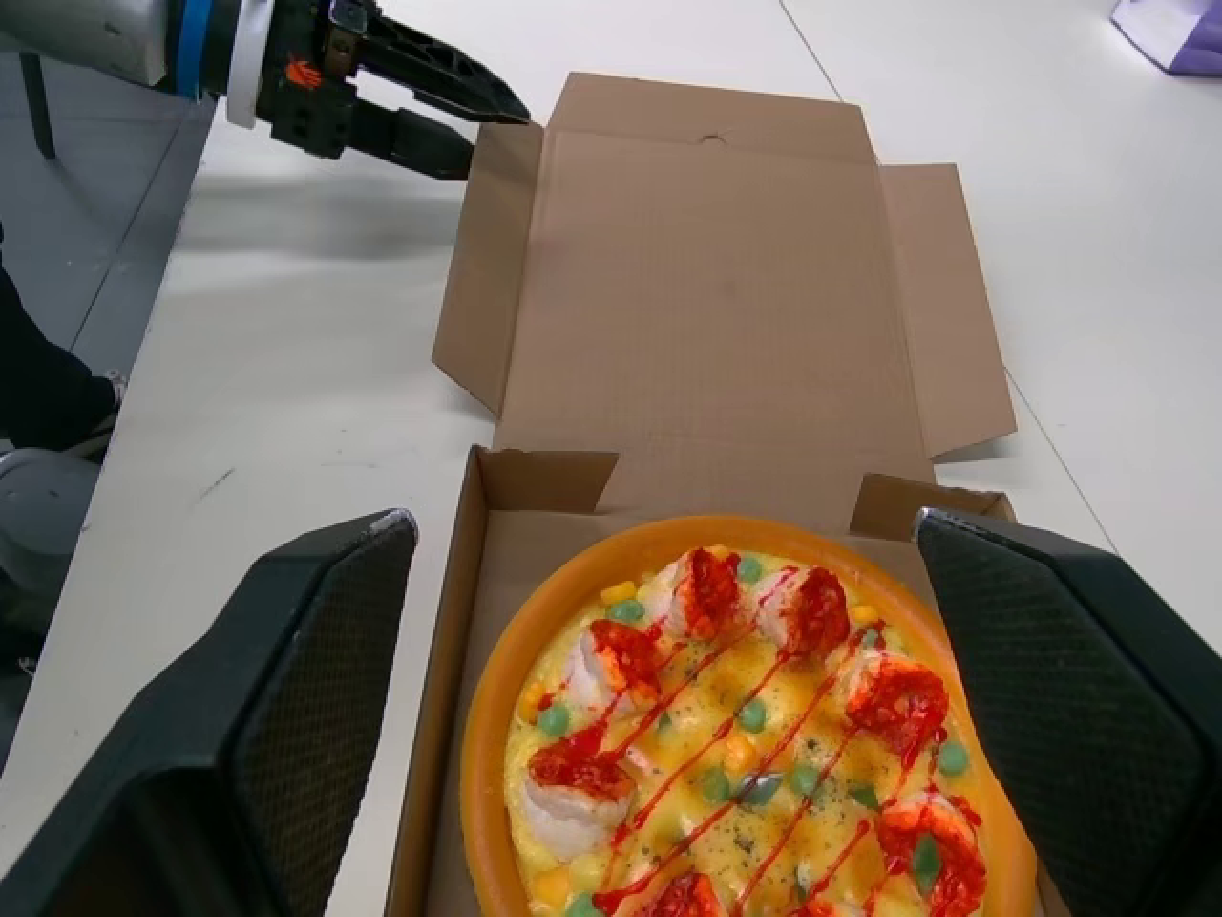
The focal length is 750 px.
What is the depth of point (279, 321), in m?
0.36
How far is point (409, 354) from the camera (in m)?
0.35
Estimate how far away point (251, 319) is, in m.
0.36
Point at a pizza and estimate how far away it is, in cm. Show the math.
Location: (736, 746)
Endpoints: (510, 730), (959, 730)
Apparent span = 959 - 510 = 449 px
Real span: about 14.4 cm
Distance = focal length * real span / apparent span = 750 * 14.4 / 449 = 24.1 cm
